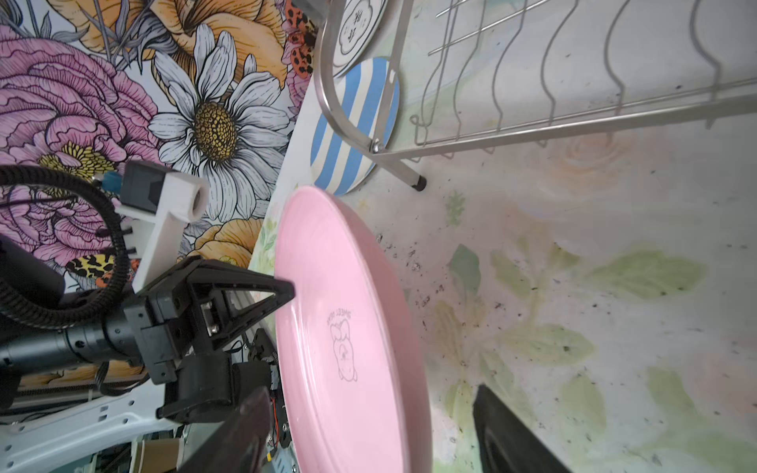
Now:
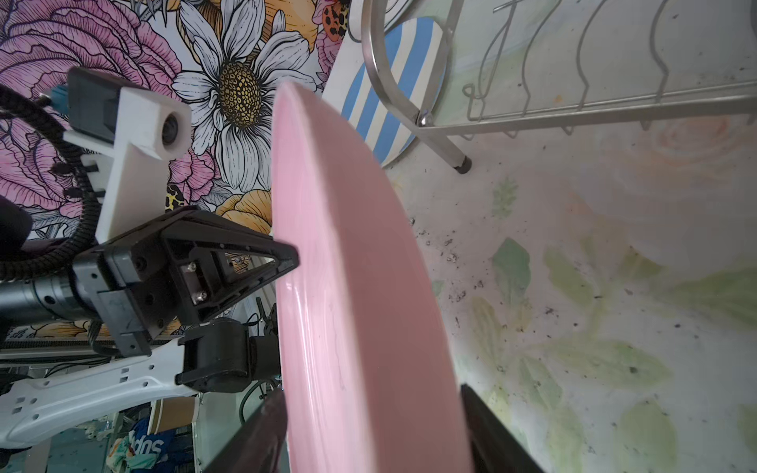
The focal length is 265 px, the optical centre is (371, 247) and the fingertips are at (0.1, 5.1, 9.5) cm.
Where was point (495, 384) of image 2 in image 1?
[460, 378]
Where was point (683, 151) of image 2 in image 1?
[583, 161]
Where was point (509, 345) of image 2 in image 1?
[468, 340]
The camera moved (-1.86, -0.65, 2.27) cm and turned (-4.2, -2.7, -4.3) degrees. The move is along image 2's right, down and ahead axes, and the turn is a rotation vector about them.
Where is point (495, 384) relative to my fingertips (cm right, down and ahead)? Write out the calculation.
Match in image 1: (460, 378)
Lens distortion: small
With the camera's turn undone = (460, 378) rotated by (4.2, 2.7, 4.3) degrees = (462, 363)
Shift in x = 462 − 495 = -33 px
Pixels from centre = 462 − 371 = 91 px
Depth = (focal length × move right − pixels from centre × move ahead) ÷ shift = (265 × (-1.86) − 91 × 2.27) ÷ (-33) = (-492.9 − 206.57) ÷ (-33) = -699.47 ÷ (-33) = 21.2 cm
Right of the camera ≈ 10.0 cm
Down from the camera ≈ 10.2 cm
From the fingertips = (right, down, depth) − fingertips = (10.0, 10.2, 21.2) − (0.1, 5.1, 9.5) = (9.9, 5.1, 11.7) cm
Would closing now pinch that exact spot? no
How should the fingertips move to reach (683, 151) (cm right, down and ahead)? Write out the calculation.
Match in image 1: (583, 161)
Lens distortion: small
With the camera's turn undone = (583, 161) rotated by (4.2, 2.7, 4.3) degrees = (617, 153)
Shift in x = 617 − 683 = -66 px
Pixels from centre = 617 − 371 = 246 px
Depth = (focal length × move right − pixels from centre × move ahead) ÷ shift = (265 × (-1.86) − 246 × 2.27) ÷ (-66) = (-492.9 − 558.42) ÷ (-66) = -1051.32 ÷ (-66) = 15.9 cm
Right of the camera ≈ 18.7 cm
Down from the camera ≈ -5.4 cm
From the fingertips = (right, down, depth) − fingertips = (18.7, -5.4, 15.9) − (0.1, 5.1, 9.5) = (18.6, -10.5, 6.4) cm
Would closing now pinch that exact spot? no
